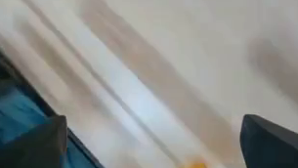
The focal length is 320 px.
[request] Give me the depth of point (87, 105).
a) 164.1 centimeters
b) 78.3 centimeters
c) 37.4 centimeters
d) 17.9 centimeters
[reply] c) 37.4 centimeters
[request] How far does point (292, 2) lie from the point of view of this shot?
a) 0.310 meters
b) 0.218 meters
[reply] b) 0.218 meters
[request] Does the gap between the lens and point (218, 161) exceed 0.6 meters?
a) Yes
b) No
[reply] b) No
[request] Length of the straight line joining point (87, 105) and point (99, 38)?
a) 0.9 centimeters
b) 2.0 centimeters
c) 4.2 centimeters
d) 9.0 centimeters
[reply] d) 9.0 centimeters
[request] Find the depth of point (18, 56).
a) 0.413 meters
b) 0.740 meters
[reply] a) 0.413 meters
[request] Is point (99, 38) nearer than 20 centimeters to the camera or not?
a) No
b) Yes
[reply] a) No
